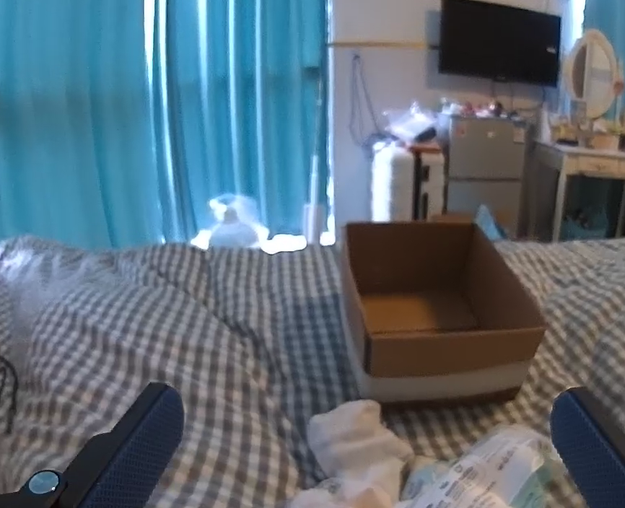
how far away is pixel 522,224 from pixel 22,65
In m, please.
=> 2.413 m.
Which of the two, pixel 312,45 or the box floor at 425,312, is further from the camera?
=> Pixel 312,45.
Can you measure the box floor at 425,312 to the cotton pack at 475,499, in m?
=> 0.339 m.
Please report the distance between the lens and the cotton pack at 475,499. In m, please.
=> 0.246 m.
